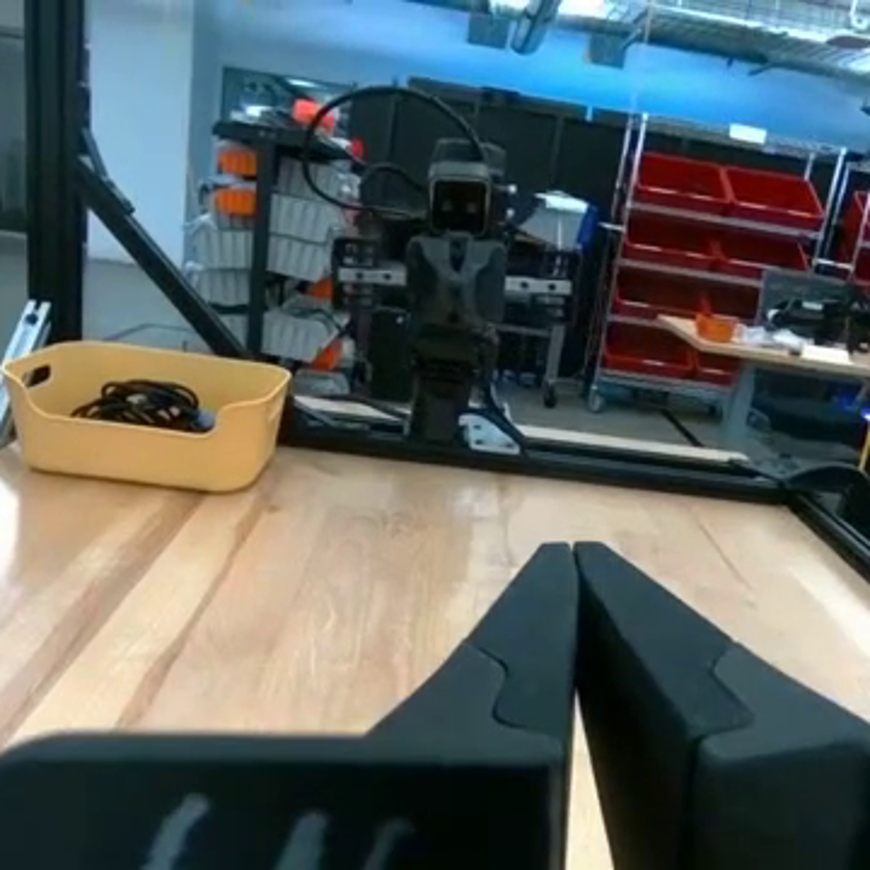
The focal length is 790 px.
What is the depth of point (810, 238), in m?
4.11
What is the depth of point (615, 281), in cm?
413.0
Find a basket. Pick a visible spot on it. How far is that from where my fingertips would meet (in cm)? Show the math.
Where the fingertips would meet: pixel (567, 572), depth: about 10.9 cm
Basket: pixel (216, 460), depth: about 58.8 cm
Forward = object depth - fingertip depth = 58.8 - 10.9 = 47.9 cm
Right of the fingertips: about -21.7 cm
Down from the fingertips: about -0.3 cm
Distance = sqrt(forward^2 + right^2 + down^2) = sqrt(47.9^2 + (-21.7)^2 + (-0.3)^2) = 52.6 cm
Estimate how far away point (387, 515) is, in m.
0.61
